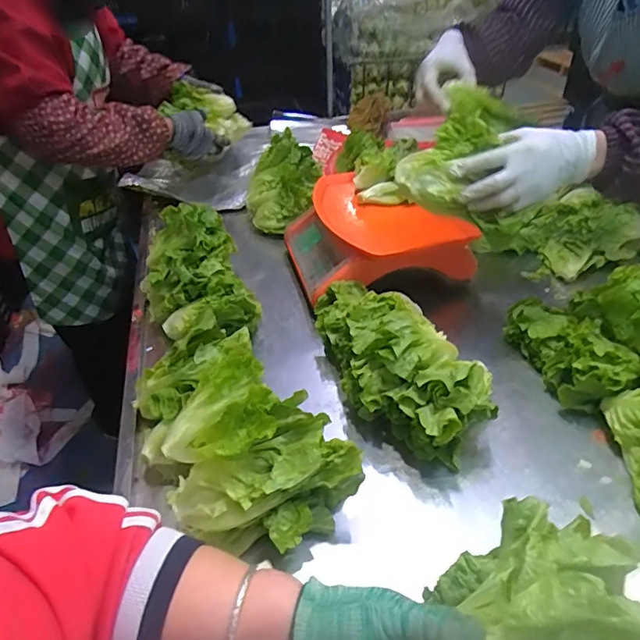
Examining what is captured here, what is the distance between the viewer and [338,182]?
3.084 feet

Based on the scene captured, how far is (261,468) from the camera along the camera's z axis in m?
0.508

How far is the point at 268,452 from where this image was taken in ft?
1.678

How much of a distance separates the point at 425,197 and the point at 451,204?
1.49 inches

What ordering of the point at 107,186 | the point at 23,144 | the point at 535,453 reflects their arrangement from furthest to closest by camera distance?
the point at 107,186, the point at 23,144, the point at 535,453

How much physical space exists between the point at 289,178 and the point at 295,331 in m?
0.370

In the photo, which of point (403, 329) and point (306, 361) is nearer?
point (403, 329)

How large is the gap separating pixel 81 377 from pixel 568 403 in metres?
1.634

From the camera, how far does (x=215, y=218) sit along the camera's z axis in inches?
32.42

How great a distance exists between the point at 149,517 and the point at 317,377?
0.423 metres

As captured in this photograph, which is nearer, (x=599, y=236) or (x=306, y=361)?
(x=306, y=361)

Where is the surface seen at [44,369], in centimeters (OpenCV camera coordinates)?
(-99.7, 17.9, 177.9)

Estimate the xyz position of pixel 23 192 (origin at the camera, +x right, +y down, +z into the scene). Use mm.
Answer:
(-629, -270, 1043)

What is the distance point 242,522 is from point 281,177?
0.740 meters

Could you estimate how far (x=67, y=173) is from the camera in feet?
3.591

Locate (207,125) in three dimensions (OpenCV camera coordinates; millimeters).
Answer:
(-258, -446, 1127)

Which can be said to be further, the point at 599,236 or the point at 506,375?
the point at 599,236

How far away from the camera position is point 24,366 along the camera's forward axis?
6.391 feet

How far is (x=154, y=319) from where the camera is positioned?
80.9 centimetres

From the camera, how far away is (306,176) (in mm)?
1030

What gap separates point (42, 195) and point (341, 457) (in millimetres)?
930

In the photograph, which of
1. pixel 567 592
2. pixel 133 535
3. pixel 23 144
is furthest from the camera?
pixel 23 144

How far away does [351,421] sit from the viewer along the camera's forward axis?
659 millimetres
